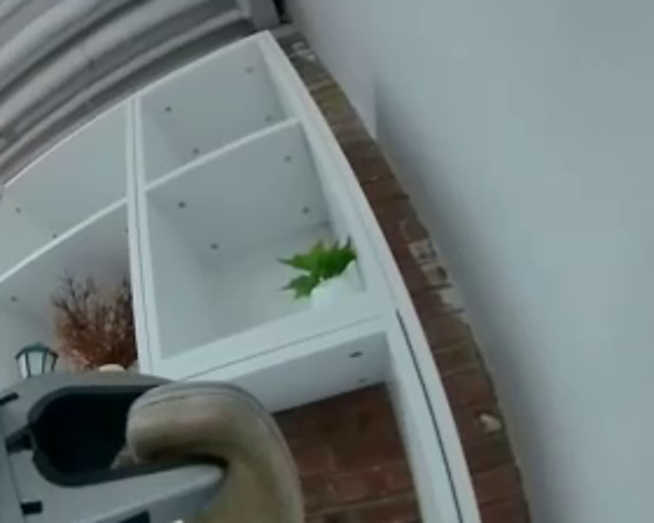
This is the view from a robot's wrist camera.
the spot at pixel (321, 316) camera distance:
36.7cm.
more distant: the spot at pixel (489, 103) or the spot at pixel (381, 477):
The spot at pixel (381, 477).
measured depth of the spot at pixel (463, 187):
56.6cm.
greater camera distance (the spot at pixel (234, 248), the spot at pixel (398, 365)):
The spot at pixel (234, 248).
viewer distance to the spot at pixel (234, 290):
67.8cm.
line length the spot at pixel (463, 187) to the spot at pixel (489, 103):
16.3cm.
